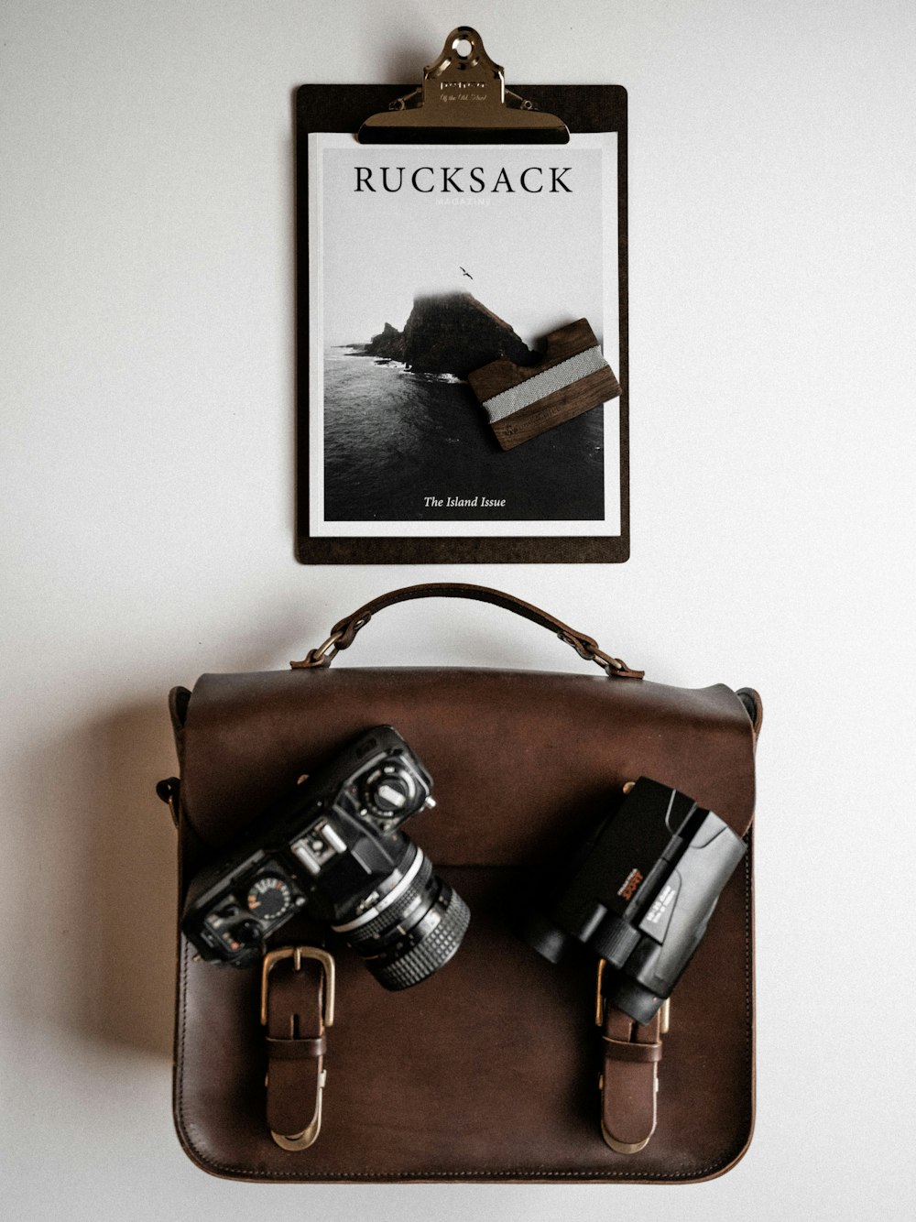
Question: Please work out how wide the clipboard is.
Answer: Approx. 8.1 inches

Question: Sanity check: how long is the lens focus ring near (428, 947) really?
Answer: Approx. 2.3 inches

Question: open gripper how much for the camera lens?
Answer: Approx. 2.4 inches

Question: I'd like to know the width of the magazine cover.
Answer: Approx. 7.6 inches

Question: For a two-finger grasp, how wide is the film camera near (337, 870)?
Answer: Approx. 4.8 inches

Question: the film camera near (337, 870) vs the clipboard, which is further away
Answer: The clipboard

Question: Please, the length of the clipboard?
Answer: Approx. 13.3 inches

